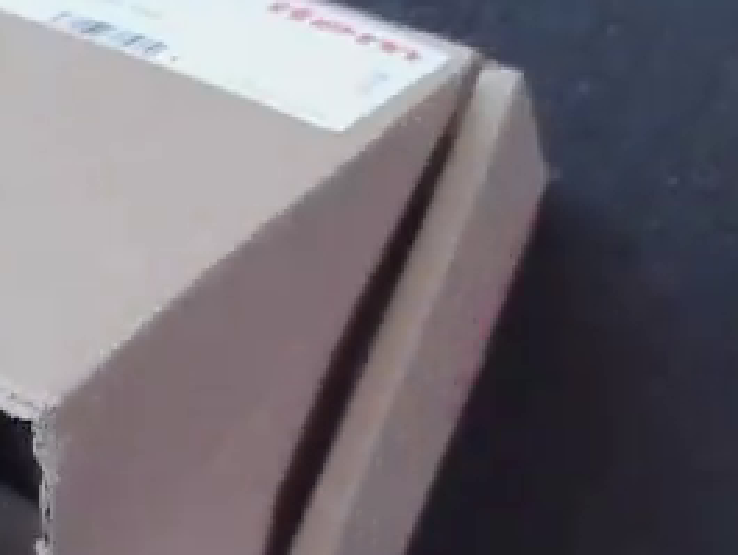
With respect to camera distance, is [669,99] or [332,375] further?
[669,99]

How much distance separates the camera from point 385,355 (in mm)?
234

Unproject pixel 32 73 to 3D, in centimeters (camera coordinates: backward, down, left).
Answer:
(-20.3, -2.8, 4.6)

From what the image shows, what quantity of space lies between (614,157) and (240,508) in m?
0.141

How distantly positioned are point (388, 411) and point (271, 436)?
0.086ft

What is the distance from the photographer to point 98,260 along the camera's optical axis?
0.553 ft

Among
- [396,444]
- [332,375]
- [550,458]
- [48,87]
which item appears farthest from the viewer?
[550,458]

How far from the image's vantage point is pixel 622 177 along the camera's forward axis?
0.321 metres

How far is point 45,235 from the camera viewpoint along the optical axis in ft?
0.560

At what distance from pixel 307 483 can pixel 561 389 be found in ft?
0.314

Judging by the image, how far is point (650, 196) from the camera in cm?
31.9

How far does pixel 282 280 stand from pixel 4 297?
4.5 centimetres

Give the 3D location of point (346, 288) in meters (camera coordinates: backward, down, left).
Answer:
(-0.220, 0.002, 0.003)

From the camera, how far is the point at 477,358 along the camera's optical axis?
0.310 metres

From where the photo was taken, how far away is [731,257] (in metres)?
0.315

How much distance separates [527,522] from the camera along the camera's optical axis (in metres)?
0.314

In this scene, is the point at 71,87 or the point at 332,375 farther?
the point at 332,375

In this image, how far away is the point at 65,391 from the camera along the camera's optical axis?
14.9 centimetres

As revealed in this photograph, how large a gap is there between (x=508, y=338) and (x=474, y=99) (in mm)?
95

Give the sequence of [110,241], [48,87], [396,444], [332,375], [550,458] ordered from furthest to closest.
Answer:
[550,458], [396,444], [332,375], [48,87], [110,241]

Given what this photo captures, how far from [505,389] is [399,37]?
102 millimetres

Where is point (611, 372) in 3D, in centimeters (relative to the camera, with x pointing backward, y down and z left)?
(-31.6, 1.9, -5.0)
